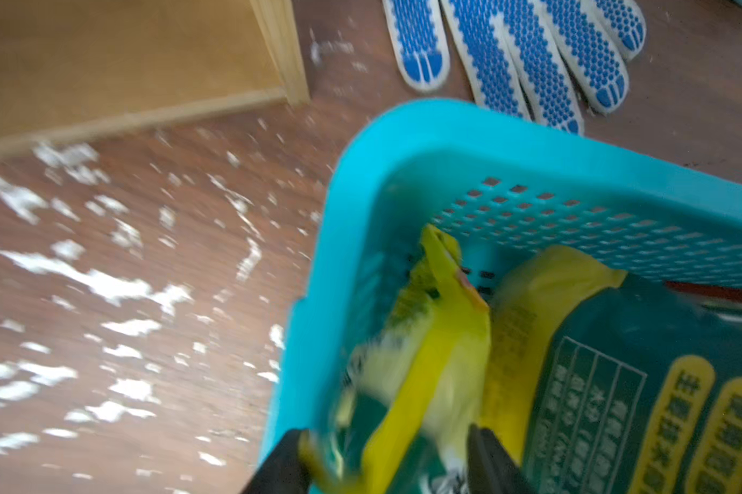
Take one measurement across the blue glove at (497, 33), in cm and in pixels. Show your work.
Actual size ≈ 15.8 cm
Edge pixels: (390, 33), (645, 33)
Size in the image = 645 - 390 = 255 px
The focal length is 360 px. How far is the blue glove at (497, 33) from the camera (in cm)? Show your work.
Distance = focal length · actual size / size in the image = 360 · 15.8 / 255 = 22.3 cm
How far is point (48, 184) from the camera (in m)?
0.18
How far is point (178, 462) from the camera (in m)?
0.20
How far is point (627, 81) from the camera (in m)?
0.22
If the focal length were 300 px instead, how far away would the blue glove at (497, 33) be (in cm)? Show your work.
Distance = focal length · actual size / size in the image = 300 · 15.8 / 255 = 18.6 cm
